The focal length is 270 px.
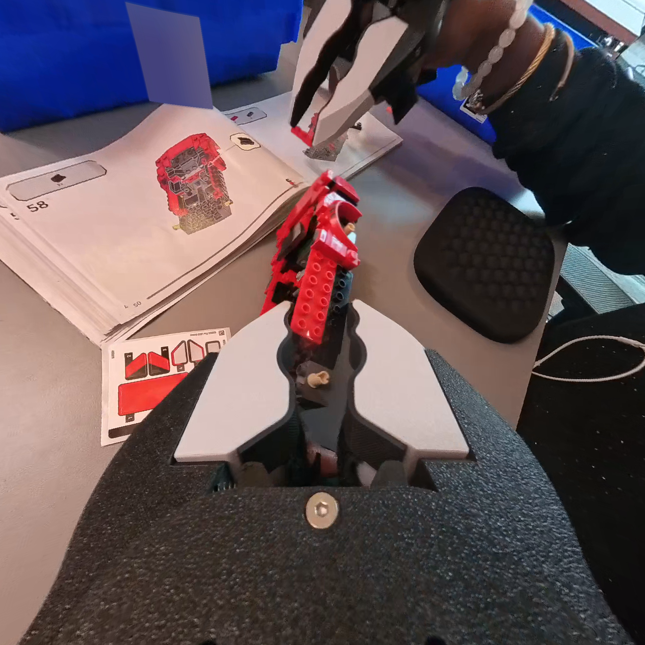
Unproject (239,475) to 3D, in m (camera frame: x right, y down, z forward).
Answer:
(-0.020, 0.036, 0.064)

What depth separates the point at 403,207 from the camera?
0.911 ft

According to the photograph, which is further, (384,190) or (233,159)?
(384,190)

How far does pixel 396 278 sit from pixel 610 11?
1938mm

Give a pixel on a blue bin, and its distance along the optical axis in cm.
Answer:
(87, 52), 18.5 cm

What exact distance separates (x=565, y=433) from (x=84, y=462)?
28.1 cm

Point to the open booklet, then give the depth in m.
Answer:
(122, 223), 0.179 m

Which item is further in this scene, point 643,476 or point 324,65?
point 324,65

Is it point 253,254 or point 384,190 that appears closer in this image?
point 253,254

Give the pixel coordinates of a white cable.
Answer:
(594,380)

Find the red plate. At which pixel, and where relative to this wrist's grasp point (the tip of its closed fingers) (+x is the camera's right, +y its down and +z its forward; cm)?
(301, 134), offset (-1.8, -15.0, 8.4)

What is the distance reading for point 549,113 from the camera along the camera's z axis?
24.9 centimetres

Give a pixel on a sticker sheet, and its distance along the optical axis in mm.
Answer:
(150, 377), 147 mm

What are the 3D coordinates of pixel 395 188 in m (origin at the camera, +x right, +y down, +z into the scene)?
(0.078, -0.143, 0.289)

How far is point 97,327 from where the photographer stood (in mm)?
148

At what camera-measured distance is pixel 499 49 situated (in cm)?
22.6

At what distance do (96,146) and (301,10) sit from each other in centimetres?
24.7

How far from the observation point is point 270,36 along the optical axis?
27.2 centimetres

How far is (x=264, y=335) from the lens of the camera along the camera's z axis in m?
0.102

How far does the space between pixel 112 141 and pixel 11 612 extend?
10.80 inches

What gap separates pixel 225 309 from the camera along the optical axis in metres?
0.177

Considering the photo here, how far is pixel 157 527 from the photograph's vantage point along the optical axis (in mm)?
48
